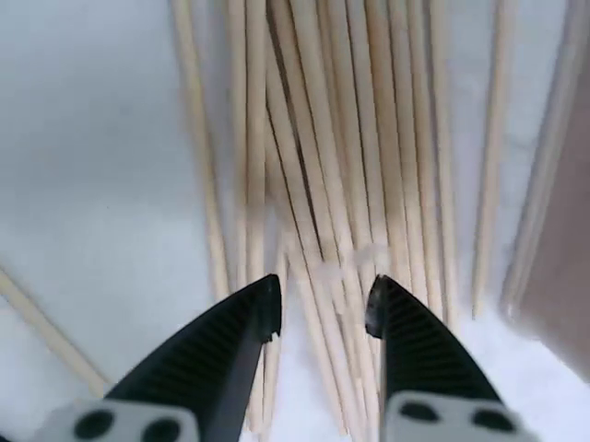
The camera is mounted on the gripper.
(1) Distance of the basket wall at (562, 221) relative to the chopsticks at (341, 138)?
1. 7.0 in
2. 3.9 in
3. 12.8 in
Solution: 2.
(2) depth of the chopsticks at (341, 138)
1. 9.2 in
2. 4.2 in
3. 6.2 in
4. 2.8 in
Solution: 3.
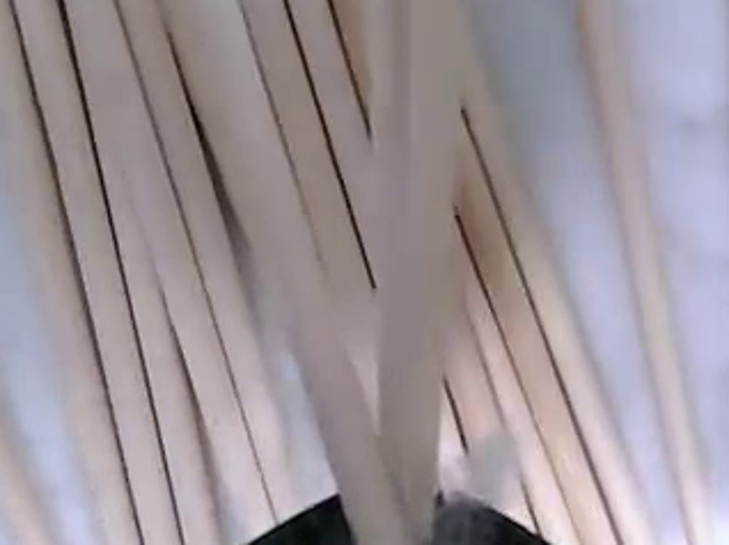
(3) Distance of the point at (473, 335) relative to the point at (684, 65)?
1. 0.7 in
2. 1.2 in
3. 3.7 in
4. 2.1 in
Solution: 4.
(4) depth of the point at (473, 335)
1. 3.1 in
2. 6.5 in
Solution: 2.
